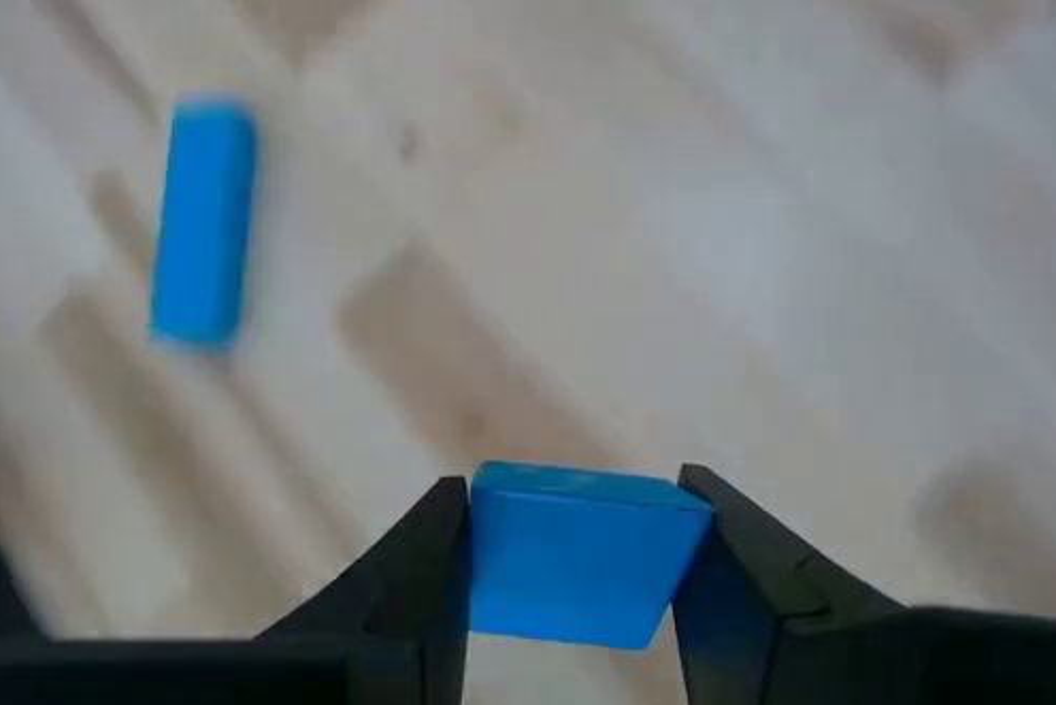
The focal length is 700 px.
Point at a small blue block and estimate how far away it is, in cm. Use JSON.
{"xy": [588, 535], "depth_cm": 8.9}
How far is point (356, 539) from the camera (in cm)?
21.1
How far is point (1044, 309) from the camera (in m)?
0.177
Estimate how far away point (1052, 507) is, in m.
0.172
